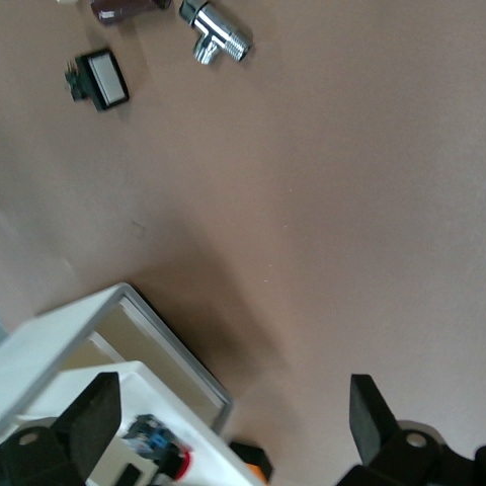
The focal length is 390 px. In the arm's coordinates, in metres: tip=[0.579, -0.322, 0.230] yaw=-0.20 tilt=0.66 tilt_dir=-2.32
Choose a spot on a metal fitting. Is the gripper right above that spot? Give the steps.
Metal fitting: at (217, 31)
Where the gripper would land: (347, 168)
Gap right in the image ≈ -0.107 m
Gap up in the image ≈ 0.105 m
Image right, in the arm's axes = (cos(yaw), sin(yaw)) = (cos(-0.20), sin(-0.20)) = (0.980, -0.199)
Image up, in the arm's axes = (-sin(yaw), cos(yaw)) = (0.199, 0.980)
Move = gap right * image right + gap up * image up = -0.107 * (0.980, -0.199) + 0.105 * (0.199, 0.980) = (-0.084, 0.124) m
Target = tip + move = (0.579, -0.322) + (-0.084, 0.124) = (0.495, -0.198) m
Length of the move = sqrt((-0.084)^2 + 0.124^2) = 0.150 m
Lined up (within 0.02 m)? 0.150 >= 0.02, so no
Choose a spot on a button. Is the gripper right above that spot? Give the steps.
Button: at (161, 452)
Where the gripper would land: (347, 168)
Gap right in the image ≈ -0.135 m
Gap up in the image ≈ -0.277 m
Image right, in the arm's axes = (cos(yaw), sin(yaw)) = (cos(-0.20), sin(-0.20)) = (0.980, -0.199)
Image up, in the arm's axes = (-sin(yaw), cos(yaw)) = (0.199, 0.980)
Move = gap right * image right + gap up * image up = -0.135 * (0.980, -0.199) + (-0.277) * (0.199, 0.980) = (-0.187, -0.245) m
Target = tip + move = (0.579, -0.322) + (-0.187, -0.245) = (0.392, -0.567) m
Length of the move = sqrt((-0.187)^2 + (-0.245)^2) = 0.308 m
Lined up (within 0.02 m)? 0.308 >= 0.02, so no
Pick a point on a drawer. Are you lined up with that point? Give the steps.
Drawer: at (64, 339)
Where the gripper would land: (347, 168)
Gap right in the image ≈ -0.305 m
Gap up in the image ≈ -0.229 m
Image right, in the arm's axes = (cos(yaw), sin(yaw)) = (cos(-0.20), sin(-0.20)) = (0.980, -0.199)
Image up, in the arm's axes = (-sin(yaw), cos(yaw)) = (0.199, 0.980)
Move = gap right * image right + gap up * image up = -0.305 * (0.980, -0.199) + (-0.229) * (0.199, 0.980) = (-0.344, -0.164) m
Target = tip + move = (0.579, -0.322) + (-0.344, -0.164) = (0.235, -0.486) m
Length of the move = sqrt((-0.344)^2 + (-0.164)^2) = 0.381 m
Lined up (within 0.02 m)? 0.381 >= 0.02, so no
